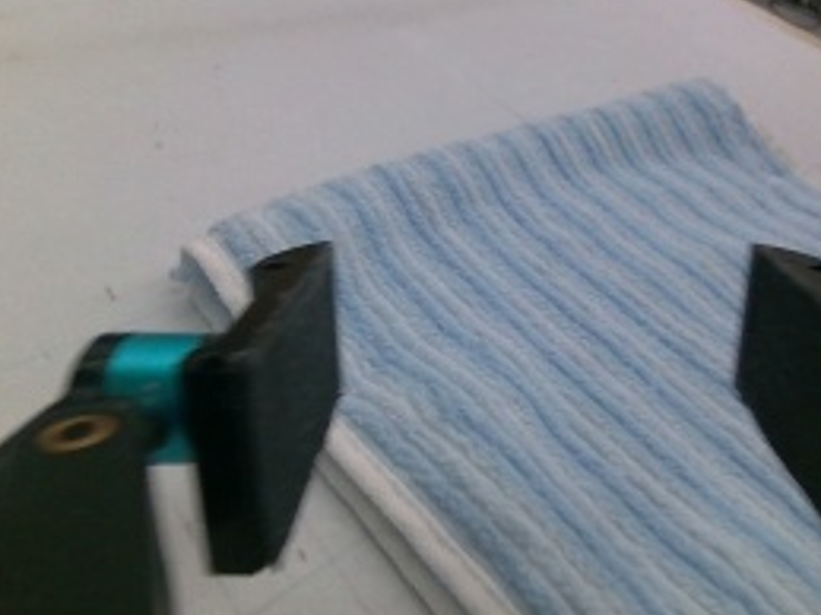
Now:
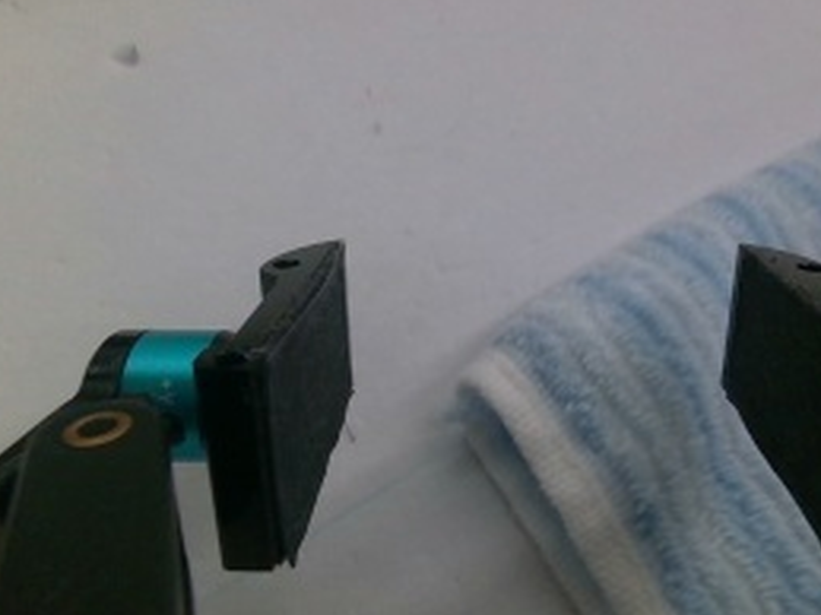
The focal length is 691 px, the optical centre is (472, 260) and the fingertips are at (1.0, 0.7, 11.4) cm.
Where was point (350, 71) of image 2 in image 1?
[145, 114]
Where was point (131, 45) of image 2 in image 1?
out of view
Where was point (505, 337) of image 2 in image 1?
[214, 227]
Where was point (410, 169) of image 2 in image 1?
[179, 168]
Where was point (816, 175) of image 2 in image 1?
[439, 156]
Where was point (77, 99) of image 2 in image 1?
out of view
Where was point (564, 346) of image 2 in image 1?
[244, 229]
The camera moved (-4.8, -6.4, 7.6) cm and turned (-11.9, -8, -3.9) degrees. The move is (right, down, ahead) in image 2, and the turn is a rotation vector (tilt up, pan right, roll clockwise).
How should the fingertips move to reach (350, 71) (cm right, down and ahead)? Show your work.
Same point in image 1: (145, 114)
Lens distortion: small
Without the rotation = (145, 114) rotated by (11.9, 8, 3.9) degrees = (254, -52)
Disparity in y = -52 - 71 = -123 px
Pixels from centre = -52 - 260 = -312 px
Depth = (focal length * move down - pixels from centre * move ahead) / disparity = (691 * (-6.4) - (-312) * 7.6) / (-123) = (-4422.4 - (-2371.2)) / (-123) = -2051.2 / (-123) = 16.7 cm
Right of the camera = (x - centre x) * depth / focal length = (350 - 472) * 16.7 / 691 = -2.9 cm
Down from the camera = (y - centre y) * depth / focal length = (71 - 260) * 16.7 / 691 = -4.6 cm
Offset = (right, down, depth) - fingertips = (-2.9, -4.6, 16.7) - (1.0, 0.7, 11.4) = (-3.9, -5.3, 5.3) cm
If I closed now, would that point be between the fingertips? no
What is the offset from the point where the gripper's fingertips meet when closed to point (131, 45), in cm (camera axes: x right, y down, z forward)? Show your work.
Same point in image 1: out of view, so can't triangulate
Depth by eye ~ 15.9 cm
Right of the camera = (x - centre x) * depth / focal length = (131 - 472) * 15.9 / 691 = -7.8 cm
Down from the camera = (y - centre y) * depth / focal length = (45 - 260) * 15.9 / 691 = -4.9 cm
Offset = (right, down, depth) - fingertips = (-7.8, -4.9, 15.9) - (1.0, 0.7, 11.4) = (-8.8, -5.6, 4.5) cm
If I closed now, would that point be between the fingertips? no
